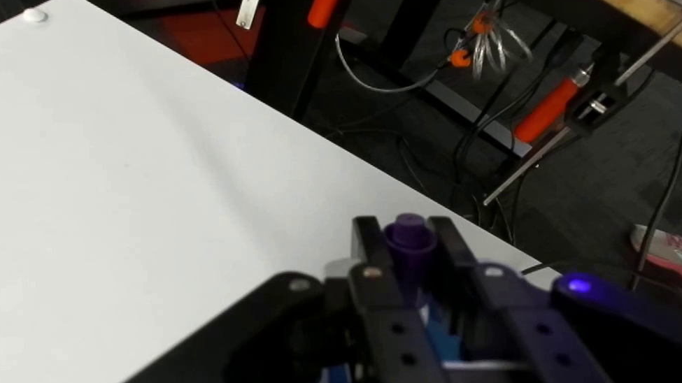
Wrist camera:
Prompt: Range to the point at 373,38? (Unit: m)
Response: Its depth is about 1.57 m.

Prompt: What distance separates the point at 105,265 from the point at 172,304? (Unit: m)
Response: Around 0.04 m.

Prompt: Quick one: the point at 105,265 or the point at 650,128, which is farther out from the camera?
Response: The point at 650,128, by depth.

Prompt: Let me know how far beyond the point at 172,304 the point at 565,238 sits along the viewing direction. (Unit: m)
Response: Close to 1.17 m.

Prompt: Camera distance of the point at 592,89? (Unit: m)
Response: Close to 0.41 m.

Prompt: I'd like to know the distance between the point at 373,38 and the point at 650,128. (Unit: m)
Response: I get 1.14 m.

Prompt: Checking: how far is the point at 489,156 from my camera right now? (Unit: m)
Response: It's roughly 1.45 m from the lens.

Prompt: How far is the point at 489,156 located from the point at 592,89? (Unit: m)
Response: It comes to 1.06 m.

